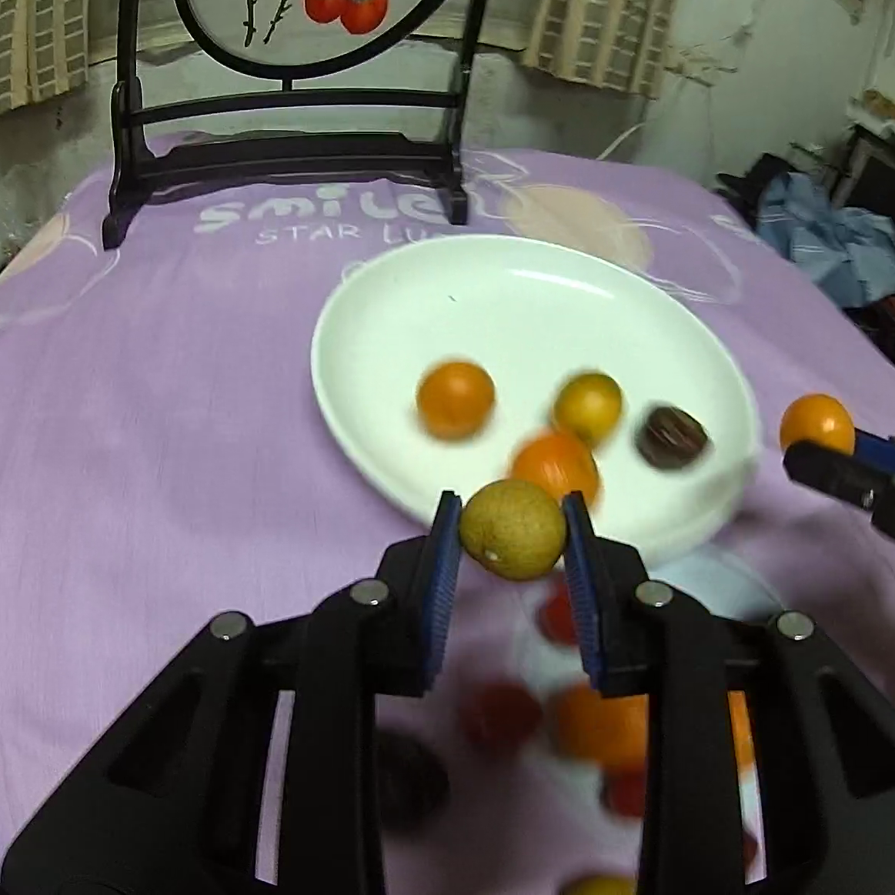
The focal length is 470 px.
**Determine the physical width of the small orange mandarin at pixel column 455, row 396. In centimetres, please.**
3.6 cm

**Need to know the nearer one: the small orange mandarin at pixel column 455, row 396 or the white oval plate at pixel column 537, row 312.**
the small orange mandarin

